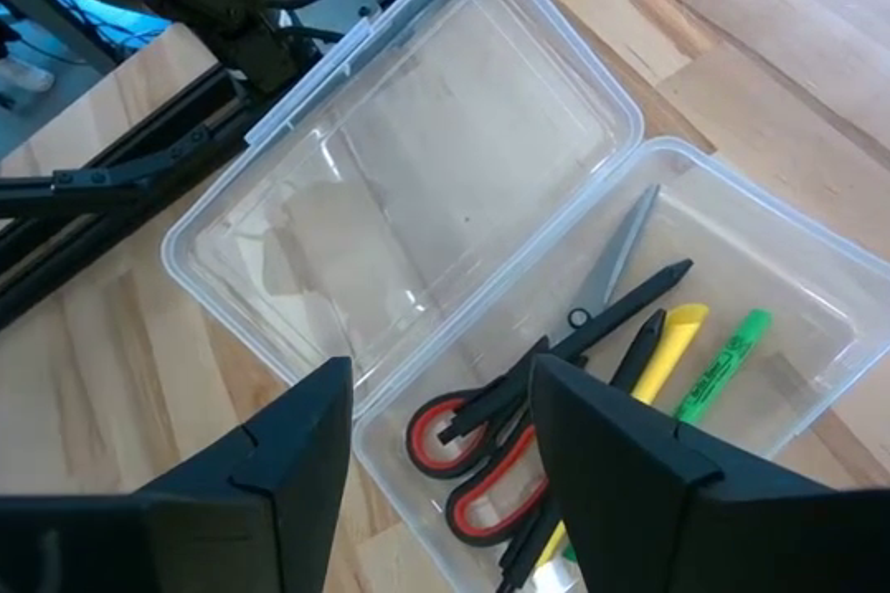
Input: Would cropping away the left half of this picture keep the green marker at (729,360) in view?
Output: Yes
Input: Pushed sideways the short way to the frame's border, which border does the yellow marker at (686,317) hit, left or right?
Output: Right
